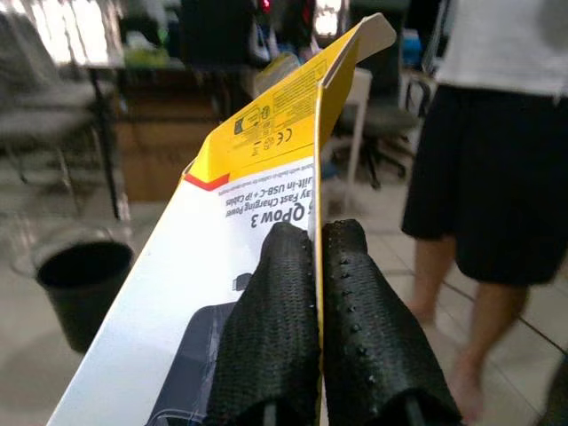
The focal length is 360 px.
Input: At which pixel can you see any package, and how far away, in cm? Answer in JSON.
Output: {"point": [223, 267], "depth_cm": 13.0}
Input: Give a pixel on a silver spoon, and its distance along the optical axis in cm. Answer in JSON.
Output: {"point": null, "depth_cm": null}
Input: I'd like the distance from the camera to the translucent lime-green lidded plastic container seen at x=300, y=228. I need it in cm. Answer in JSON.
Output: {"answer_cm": null}
